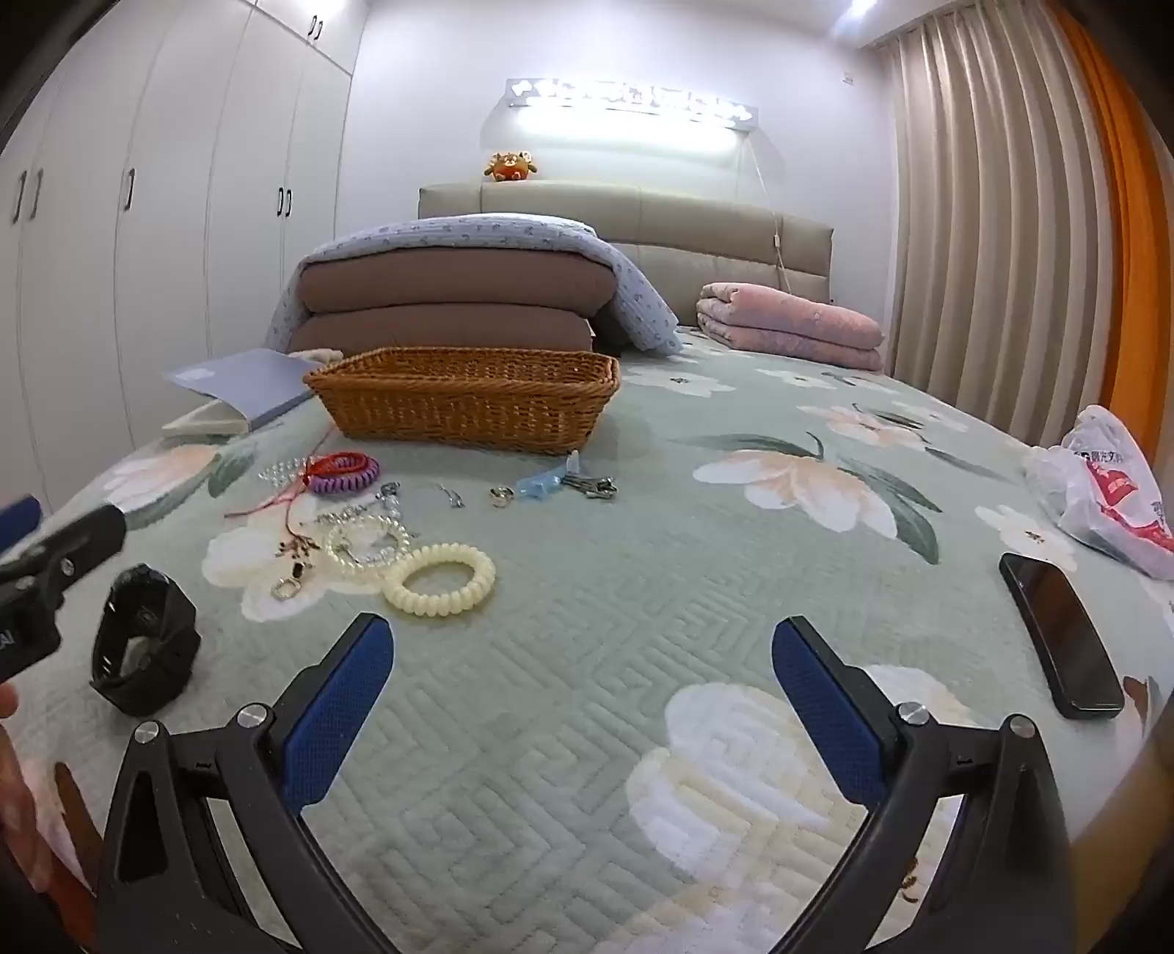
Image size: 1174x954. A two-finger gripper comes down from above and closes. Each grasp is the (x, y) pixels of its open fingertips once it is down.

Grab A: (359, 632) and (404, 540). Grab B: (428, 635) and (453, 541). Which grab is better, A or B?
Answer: B

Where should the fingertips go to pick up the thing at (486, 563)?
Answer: [[409, 638], [473, 541]]

